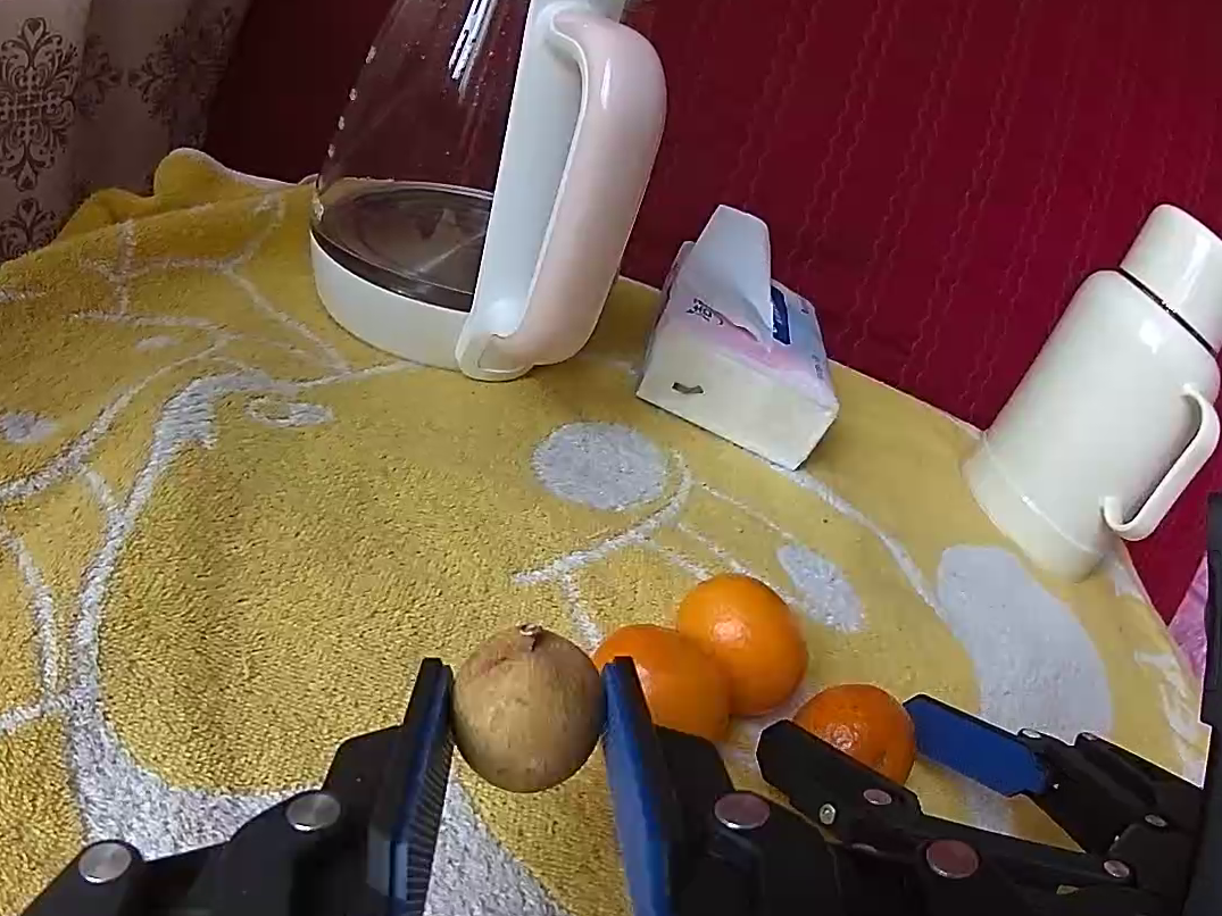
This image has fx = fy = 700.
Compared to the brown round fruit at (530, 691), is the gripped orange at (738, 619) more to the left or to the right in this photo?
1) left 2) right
2

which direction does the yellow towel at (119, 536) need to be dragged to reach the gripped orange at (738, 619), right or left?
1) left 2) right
2

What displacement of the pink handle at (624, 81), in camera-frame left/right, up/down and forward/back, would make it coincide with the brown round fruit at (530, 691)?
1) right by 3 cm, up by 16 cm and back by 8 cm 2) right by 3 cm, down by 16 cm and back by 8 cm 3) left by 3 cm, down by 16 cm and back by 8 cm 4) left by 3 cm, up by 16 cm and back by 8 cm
3

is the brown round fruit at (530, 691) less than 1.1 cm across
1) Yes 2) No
2

